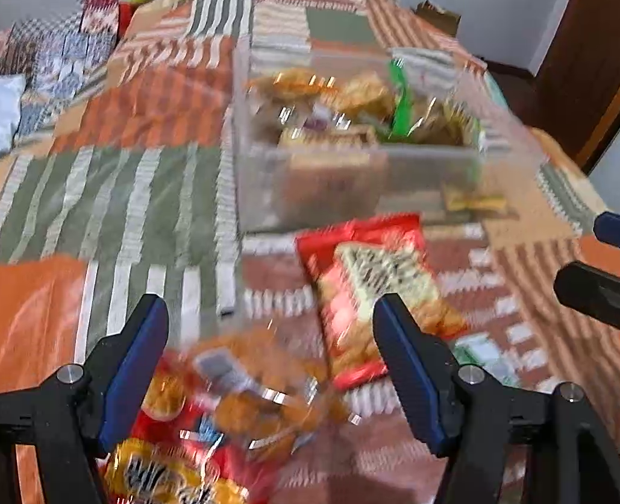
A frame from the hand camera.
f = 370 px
depth reading for point 172,148 (mm): 296
more distant: point 226,266 or point 103,392: point 226,266
farther item, point 363,427 vs point 278,298: point 278,298
point 10,409 vs point 437,302 closest: point 10,409
3D dist point 103,392 to point 278,298 (mm): 166
point 437,302 to point 10,409 straight line (mm): 203
